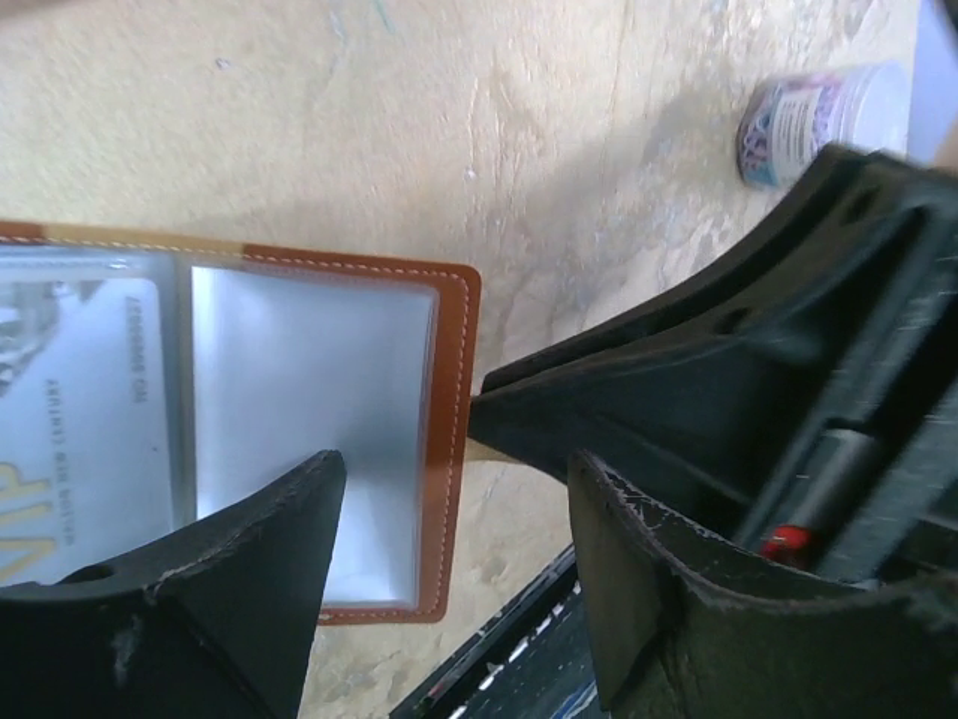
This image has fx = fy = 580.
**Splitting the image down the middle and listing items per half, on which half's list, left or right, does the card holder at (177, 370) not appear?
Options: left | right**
right

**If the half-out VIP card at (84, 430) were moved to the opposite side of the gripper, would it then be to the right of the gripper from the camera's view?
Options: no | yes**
yes

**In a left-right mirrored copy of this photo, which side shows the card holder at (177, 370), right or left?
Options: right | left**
right

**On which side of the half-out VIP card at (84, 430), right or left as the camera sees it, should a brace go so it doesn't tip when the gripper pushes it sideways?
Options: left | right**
left

